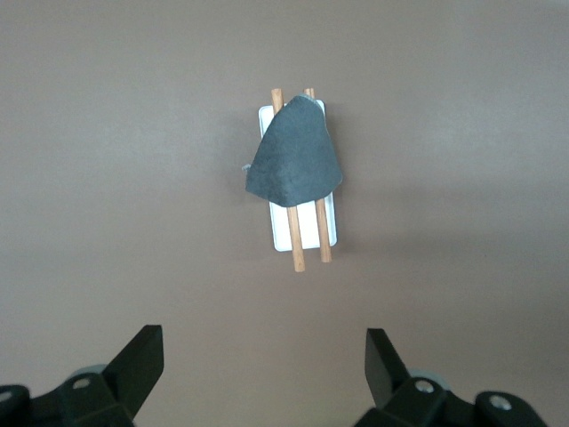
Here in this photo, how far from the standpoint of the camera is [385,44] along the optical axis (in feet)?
1.777

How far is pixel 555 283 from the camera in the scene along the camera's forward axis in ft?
1.929

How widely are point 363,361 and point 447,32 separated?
22.36 inches

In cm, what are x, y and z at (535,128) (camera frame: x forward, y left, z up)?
(55.4, -40.3, 14.4)

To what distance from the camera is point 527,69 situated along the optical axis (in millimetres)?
542

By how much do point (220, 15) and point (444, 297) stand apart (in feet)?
1.958

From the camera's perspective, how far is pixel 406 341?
0.610m

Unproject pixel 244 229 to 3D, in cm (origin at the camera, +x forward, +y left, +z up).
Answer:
(58.9, 7.2, -2.1)

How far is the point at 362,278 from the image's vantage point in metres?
0.596

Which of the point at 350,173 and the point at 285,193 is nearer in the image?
the point at 285,193

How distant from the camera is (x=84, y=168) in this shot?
0.579 m

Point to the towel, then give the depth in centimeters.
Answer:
(292, 161), 43.8 centimeters

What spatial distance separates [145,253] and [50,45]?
0.370m

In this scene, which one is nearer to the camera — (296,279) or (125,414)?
(125,414)

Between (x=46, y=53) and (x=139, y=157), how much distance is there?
0.719ft

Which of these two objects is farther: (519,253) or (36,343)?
(36,343)

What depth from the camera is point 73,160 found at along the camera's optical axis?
57.8cm

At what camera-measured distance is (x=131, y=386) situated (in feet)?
0.400
